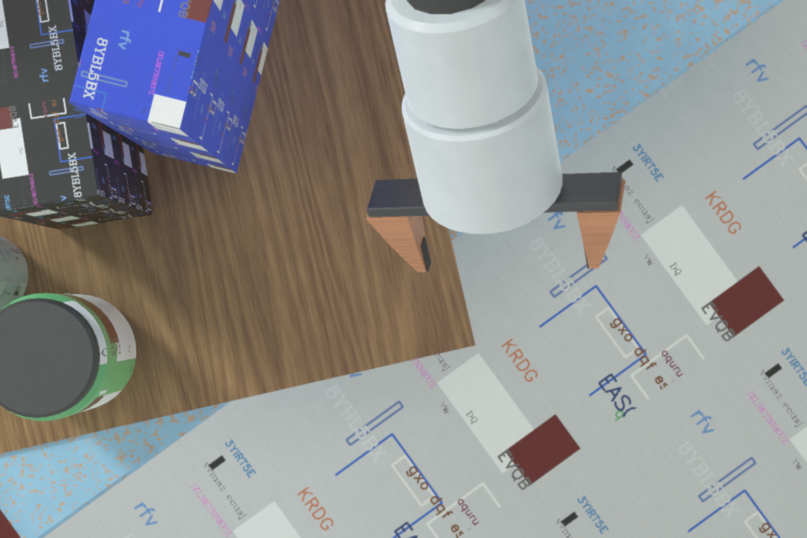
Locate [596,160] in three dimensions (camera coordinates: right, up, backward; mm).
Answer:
(219, 124, -2054)

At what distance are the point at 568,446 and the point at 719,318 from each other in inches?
8.88

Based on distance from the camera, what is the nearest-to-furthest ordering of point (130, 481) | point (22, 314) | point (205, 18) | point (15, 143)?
point (205, 18) → point (15, 143) → point (22, 314) → point (130, 481)

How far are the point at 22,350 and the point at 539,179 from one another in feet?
1.107

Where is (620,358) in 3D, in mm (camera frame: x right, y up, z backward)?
(247, -102, -2050)

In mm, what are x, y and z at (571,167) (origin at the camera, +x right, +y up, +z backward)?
(191, 115, -2054)

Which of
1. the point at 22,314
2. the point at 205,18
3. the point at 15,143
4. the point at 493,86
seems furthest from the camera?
the point at 22,314

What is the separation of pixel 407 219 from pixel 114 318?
0.933ft

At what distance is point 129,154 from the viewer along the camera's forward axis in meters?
1.096

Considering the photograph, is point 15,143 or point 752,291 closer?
point 15,143

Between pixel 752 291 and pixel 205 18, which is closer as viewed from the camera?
pixel 205 18

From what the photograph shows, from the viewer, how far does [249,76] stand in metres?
1.104

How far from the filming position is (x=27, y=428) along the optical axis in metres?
1.163

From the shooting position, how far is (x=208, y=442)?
2049 mm

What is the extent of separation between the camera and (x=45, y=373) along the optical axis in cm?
102.6

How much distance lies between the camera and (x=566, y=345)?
80.71 inches

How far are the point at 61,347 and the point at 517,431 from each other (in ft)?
3.548

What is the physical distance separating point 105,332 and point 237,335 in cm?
12.6

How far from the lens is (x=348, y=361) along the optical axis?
1163 millimetres

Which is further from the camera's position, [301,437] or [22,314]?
[301,437]

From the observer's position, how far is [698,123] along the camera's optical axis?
2055mm

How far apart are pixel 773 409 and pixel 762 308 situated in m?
0.116

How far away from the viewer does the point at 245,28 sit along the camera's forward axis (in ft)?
3.379
